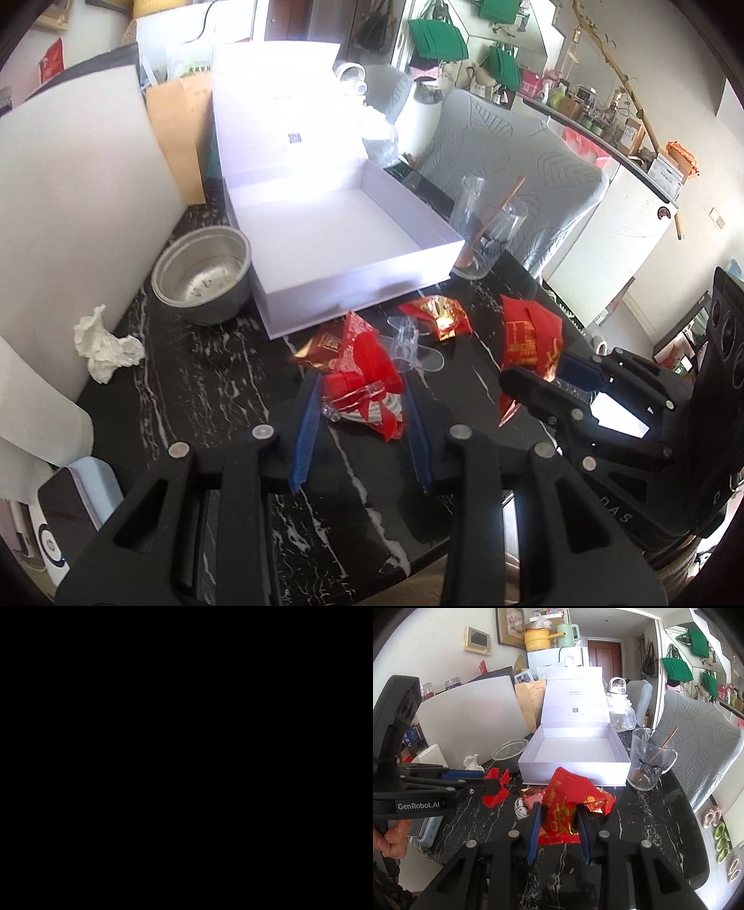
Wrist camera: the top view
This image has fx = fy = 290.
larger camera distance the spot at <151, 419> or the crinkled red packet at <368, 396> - the spot at <151, 419>
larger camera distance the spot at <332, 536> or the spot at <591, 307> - the spot at <591, 307>
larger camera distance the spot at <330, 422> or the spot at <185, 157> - the spot at <185, 157>
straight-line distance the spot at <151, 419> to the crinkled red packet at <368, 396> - 7.8 inches
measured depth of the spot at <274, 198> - 15.1 inches
